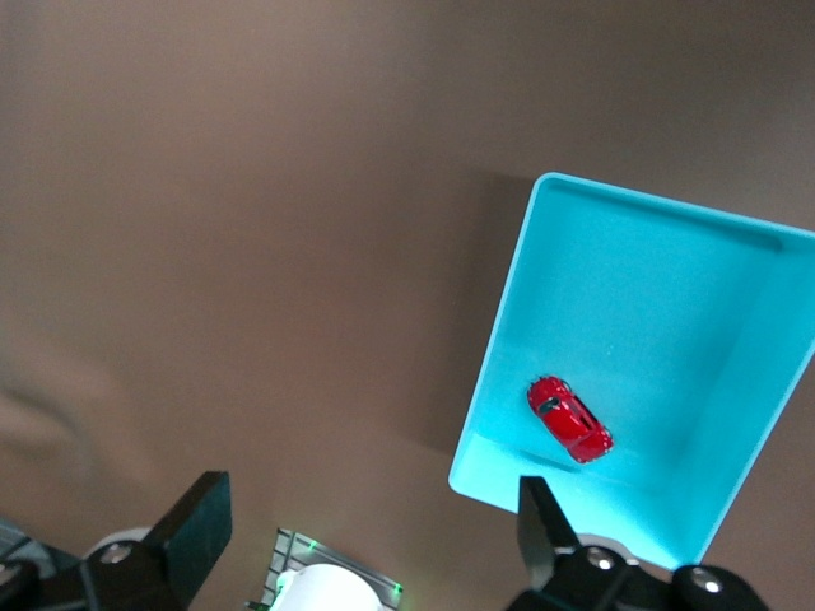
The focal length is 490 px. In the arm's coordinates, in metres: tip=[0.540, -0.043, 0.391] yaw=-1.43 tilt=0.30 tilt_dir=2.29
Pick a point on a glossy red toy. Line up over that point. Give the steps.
Glossy red toy: at (564, 414)
Where the gripper would land: (488, 265)
Offset right in the image ≈ 0.084 m
Offset up in the image ≈ -0.135 m
Image right, in the arm's axes = (cos(yaw), sin(yaw)) = (cos(-1.43), sin(-1.43)) = (0.140, -0.990)
Image up, in the arm's axes = (-sin(yaw), cos(yaw)) = (0.990, 0.140)
Move = offset right × image right + offset up × image up = 0.084 × (0.140, -0.990) + (-0.135) × (0.990, 0.140) = (-0.122, -0.102) m
New position = tip + move = (0.540, -0.043) + (-0.122, -0.102) = (0.418, -0.145) m
Distance to move = √((-0.122)² + (-0.102)²) = 0.159 m
Lined up already (within 0.02 m)? 0.159 ≥ 0.02, so no
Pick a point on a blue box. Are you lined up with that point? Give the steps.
Blue box: at (669, 308)
Where the gripper would land: (488, 265)
Offset right in the image ≈ 0.175 m
Offset up in the image ≈ -0.032 m
Image right, in the arm's axes = (cos(yaw), sin(yaw)) = (cos(-1.43), sin(-1.43)) = (0.140, -0.990)
Image up, in the arm's axes = (-sin(yaw), cos(yaw)) = (0.990, 0.140)
Move = offset right × image right + offset up × image up = 0.175 × (0.140, -0.990) + (-0.032) × (0.990, 0.140) = (-0.007, -0.178) m
New position = tip + move = (0.540, -0.043) + (-0.007, -0.178) = (0.533, -0.221) m
Distance to move = √((-0.007)² + (-0.178)²) = 0.178 m
Lined up (within 0.02 m)? 0.178 ≥ 0.02, so no
